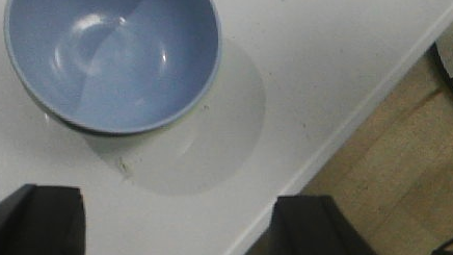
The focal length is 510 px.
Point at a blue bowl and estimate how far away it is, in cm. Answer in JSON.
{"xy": [112, 26], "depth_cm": 37.5}
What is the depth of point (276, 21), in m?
0.415
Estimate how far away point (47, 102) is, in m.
0.290
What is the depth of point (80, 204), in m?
0.109
